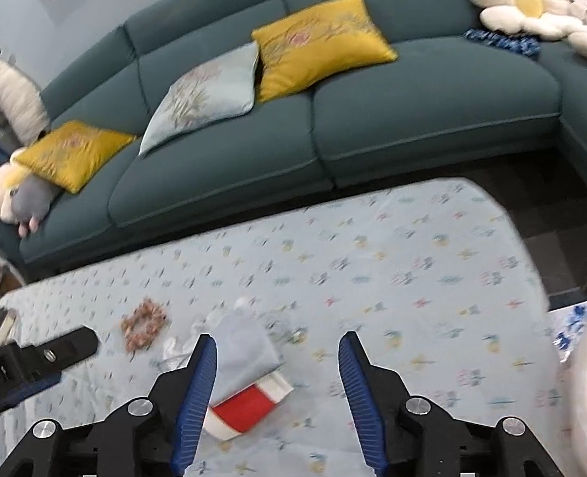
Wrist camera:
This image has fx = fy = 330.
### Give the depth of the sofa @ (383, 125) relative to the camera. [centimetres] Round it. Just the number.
75

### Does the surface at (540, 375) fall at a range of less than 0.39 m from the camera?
yes

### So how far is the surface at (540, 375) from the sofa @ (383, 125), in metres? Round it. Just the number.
0.66

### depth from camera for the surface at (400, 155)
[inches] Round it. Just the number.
31

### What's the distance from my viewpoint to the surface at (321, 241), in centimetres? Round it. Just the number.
43

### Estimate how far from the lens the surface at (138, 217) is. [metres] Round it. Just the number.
0.97

